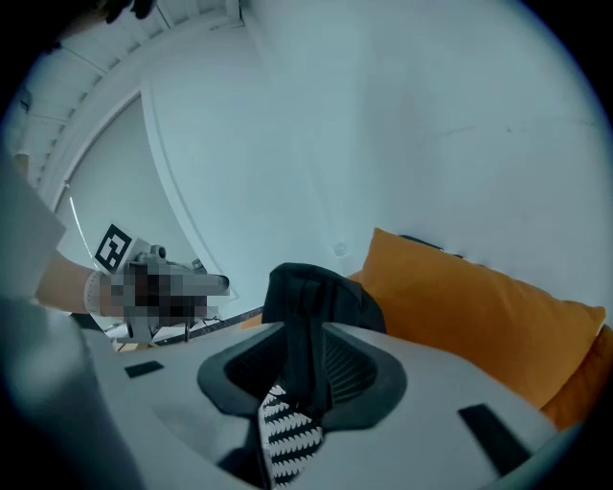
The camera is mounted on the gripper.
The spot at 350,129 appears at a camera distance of 47.3 cm.
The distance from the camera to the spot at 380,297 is 27.8 cm.
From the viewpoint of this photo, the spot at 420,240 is 36.2 cm away.
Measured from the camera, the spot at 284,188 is 89.3 cm away.
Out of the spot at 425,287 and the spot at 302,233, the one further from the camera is the spot at 302,233.
